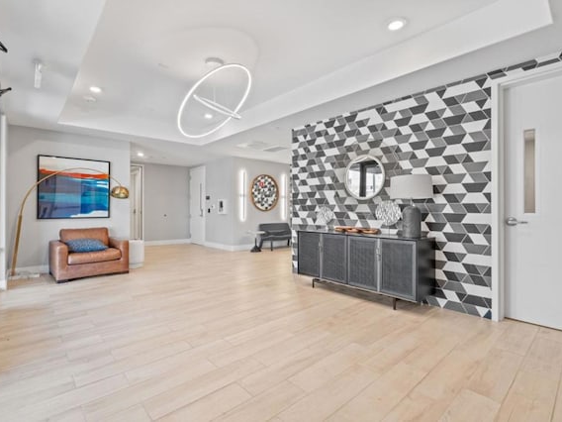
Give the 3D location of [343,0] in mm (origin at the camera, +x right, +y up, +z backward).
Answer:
(507, 1704, -2526)

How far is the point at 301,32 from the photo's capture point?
116 inches

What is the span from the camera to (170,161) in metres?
8.61

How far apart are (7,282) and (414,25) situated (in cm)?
602

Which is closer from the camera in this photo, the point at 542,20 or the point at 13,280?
the point at 542,20

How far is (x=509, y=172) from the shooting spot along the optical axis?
10.3ft

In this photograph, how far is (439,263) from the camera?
11.4ft

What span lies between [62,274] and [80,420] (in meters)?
3.49

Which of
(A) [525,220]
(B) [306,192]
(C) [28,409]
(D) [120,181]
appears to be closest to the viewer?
(C) [28,409]

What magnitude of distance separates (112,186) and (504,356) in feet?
20.3

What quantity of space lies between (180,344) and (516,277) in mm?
3219

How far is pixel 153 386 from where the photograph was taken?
187 centimetres

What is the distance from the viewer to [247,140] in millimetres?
6118

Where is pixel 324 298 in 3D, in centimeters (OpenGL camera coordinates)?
(52, -106, -376)

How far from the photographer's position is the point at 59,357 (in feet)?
7.31

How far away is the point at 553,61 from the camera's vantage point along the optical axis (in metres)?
2.82

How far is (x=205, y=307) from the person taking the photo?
3.37m

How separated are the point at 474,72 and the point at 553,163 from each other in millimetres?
1122

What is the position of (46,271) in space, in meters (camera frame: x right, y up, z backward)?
(-3.98, -1.03, -5.10)

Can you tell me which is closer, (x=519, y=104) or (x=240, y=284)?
(x=519, y=104)

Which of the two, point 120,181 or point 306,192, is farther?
point 120,181

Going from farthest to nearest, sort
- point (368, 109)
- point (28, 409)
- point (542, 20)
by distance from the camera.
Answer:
point (368, 109) → point (542, 20) → point (28, 409)

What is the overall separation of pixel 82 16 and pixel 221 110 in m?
1.50
